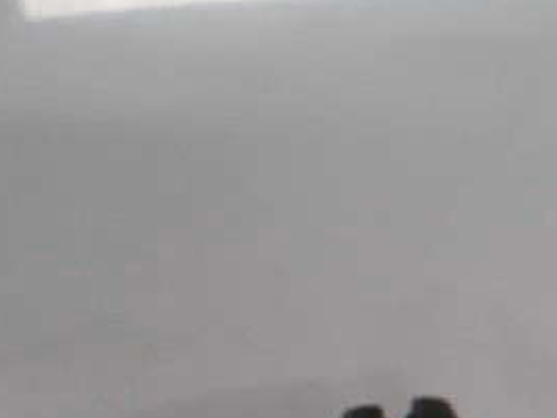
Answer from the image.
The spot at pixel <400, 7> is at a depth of 0.16 meters.
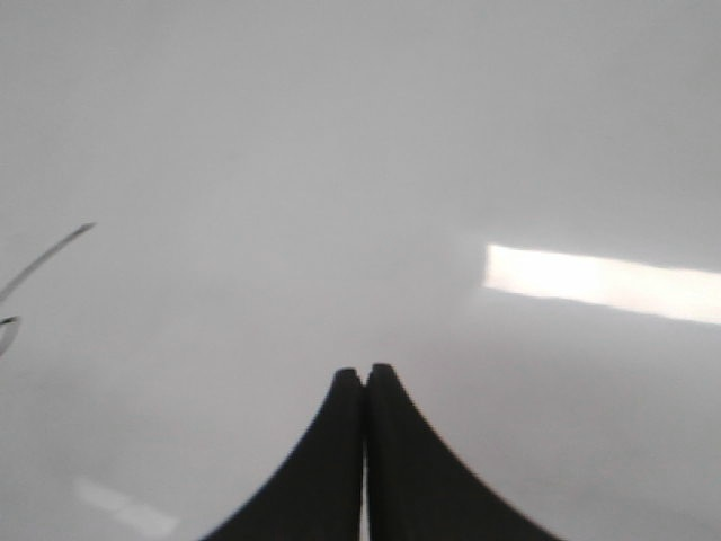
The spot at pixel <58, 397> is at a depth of 0.29 meters.
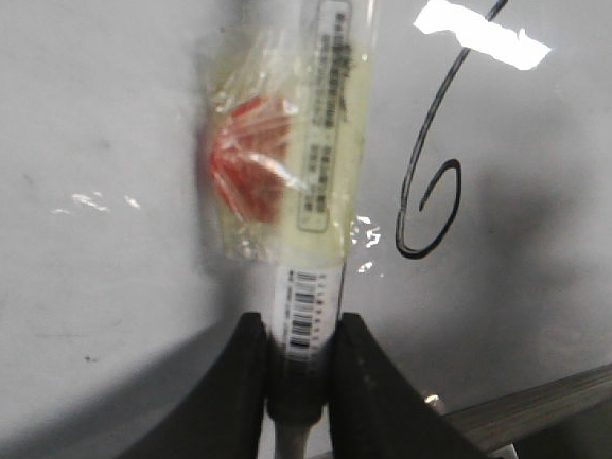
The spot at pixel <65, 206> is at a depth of 0.09 meters.
